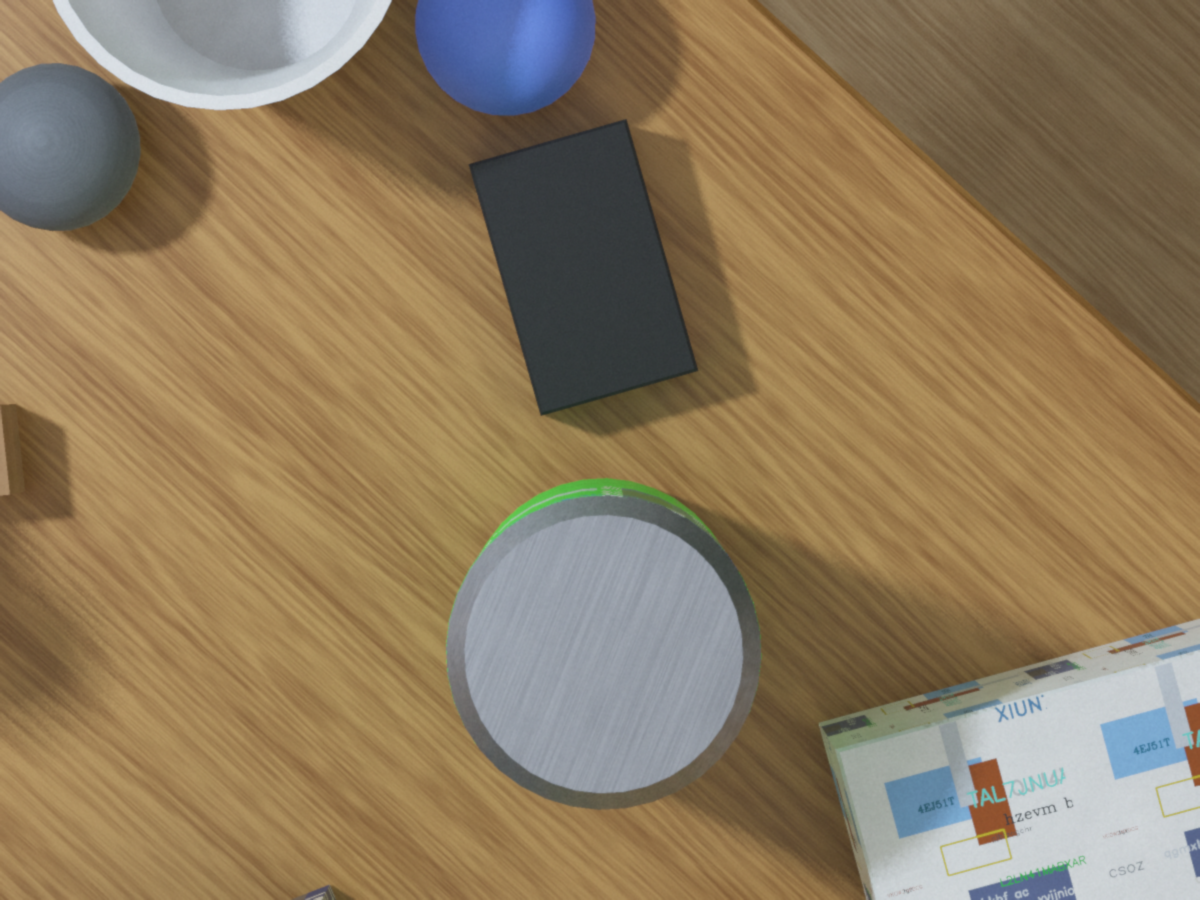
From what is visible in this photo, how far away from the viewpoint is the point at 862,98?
822 millimetres

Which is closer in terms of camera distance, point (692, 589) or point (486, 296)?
point (692, 589)

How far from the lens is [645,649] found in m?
0.70

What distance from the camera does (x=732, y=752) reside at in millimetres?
824

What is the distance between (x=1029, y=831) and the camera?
2.508 feet

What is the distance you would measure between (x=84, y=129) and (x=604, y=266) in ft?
0.41

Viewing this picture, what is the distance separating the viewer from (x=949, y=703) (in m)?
0.79

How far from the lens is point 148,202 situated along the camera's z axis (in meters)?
0.82

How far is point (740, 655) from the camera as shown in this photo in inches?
27.61

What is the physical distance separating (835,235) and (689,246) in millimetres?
36

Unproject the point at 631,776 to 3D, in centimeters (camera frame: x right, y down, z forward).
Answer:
(0.7, 6.8, 70.2)

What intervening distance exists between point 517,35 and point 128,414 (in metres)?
0.14

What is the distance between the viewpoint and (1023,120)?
172.7cm

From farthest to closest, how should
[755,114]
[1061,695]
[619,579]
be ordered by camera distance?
1. [755,114]
2. [1061,695]
3. [619,579]

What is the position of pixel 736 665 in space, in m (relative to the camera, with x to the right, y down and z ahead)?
(0.028, 0.045, 0.701)

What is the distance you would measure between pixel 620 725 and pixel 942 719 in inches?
3.85

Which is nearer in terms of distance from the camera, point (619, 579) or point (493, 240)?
point (619, 579)
